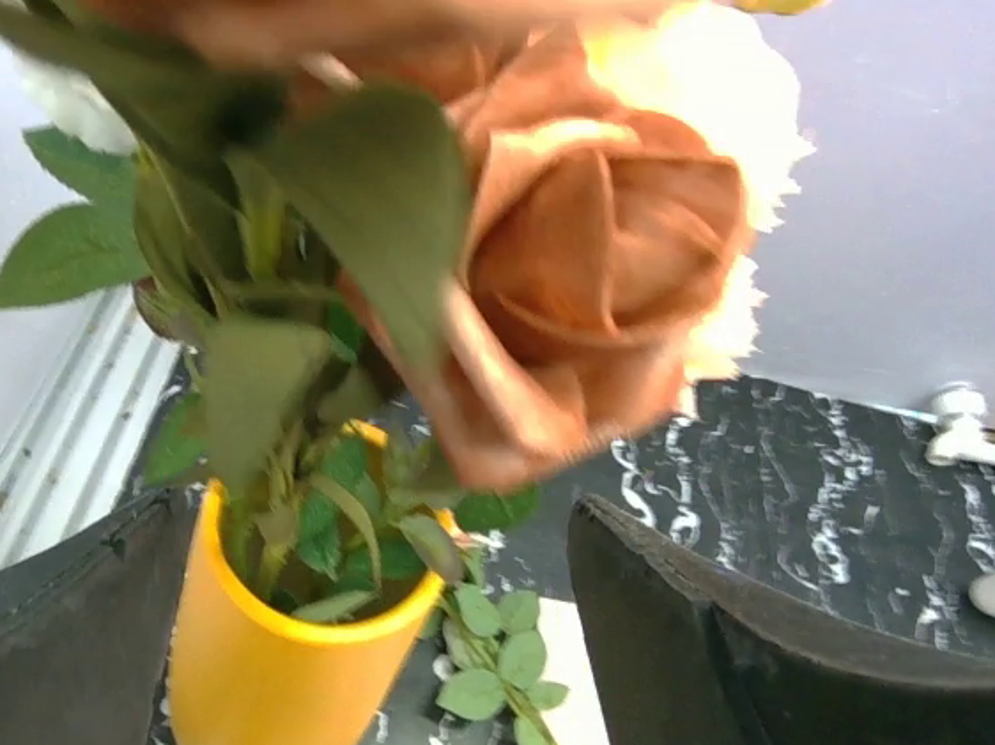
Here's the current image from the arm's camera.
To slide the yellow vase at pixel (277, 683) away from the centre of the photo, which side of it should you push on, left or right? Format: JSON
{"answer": "right"}
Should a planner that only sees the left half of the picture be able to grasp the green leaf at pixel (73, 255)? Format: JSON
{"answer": "yes"}
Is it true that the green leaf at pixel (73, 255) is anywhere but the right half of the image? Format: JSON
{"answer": "yes"}
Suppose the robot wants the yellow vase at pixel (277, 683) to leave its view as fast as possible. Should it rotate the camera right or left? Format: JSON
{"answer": "right"}
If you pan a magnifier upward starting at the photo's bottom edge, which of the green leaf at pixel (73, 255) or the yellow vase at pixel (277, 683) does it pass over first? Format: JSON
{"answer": "the yellow vase"}
